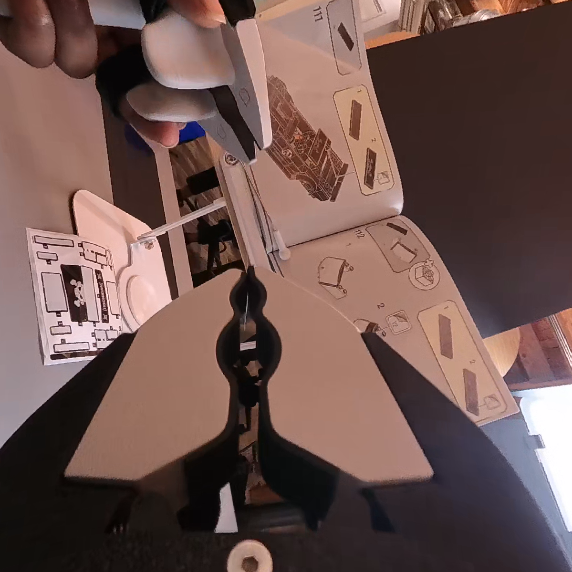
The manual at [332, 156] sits 33.3 cm from the camera.
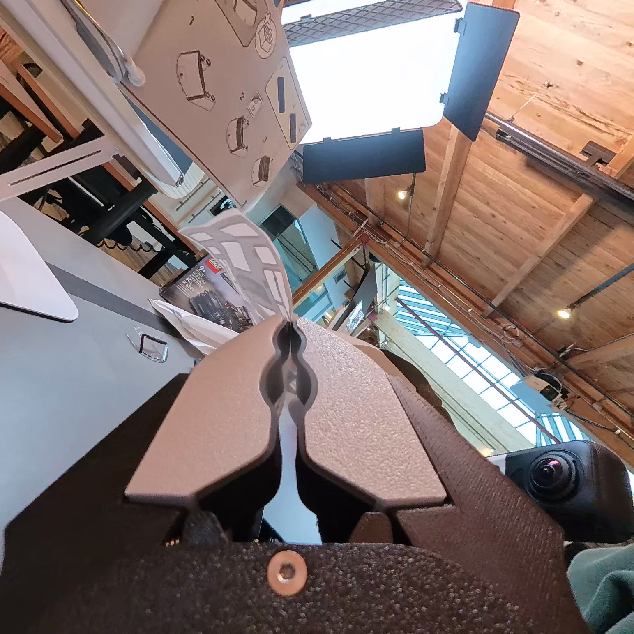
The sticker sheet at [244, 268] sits 12.8 cm from the camera.
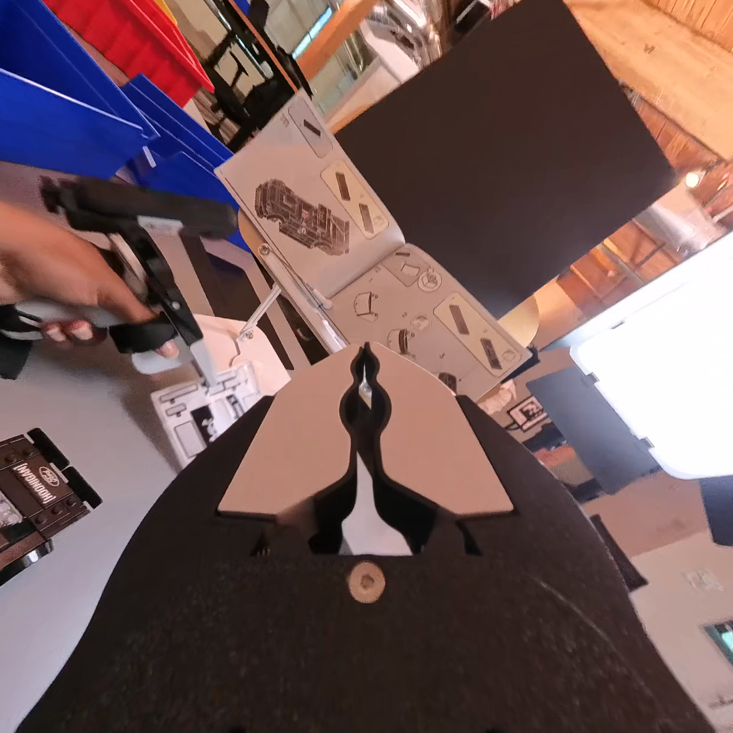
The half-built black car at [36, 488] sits 18.4 cm from the camera.
